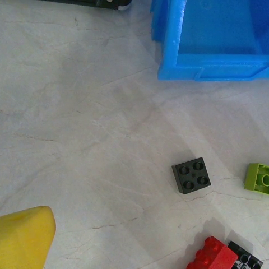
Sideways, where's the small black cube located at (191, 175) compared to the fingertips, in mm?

33 to the right

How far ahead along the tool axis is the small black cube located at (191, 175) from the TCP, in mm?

121

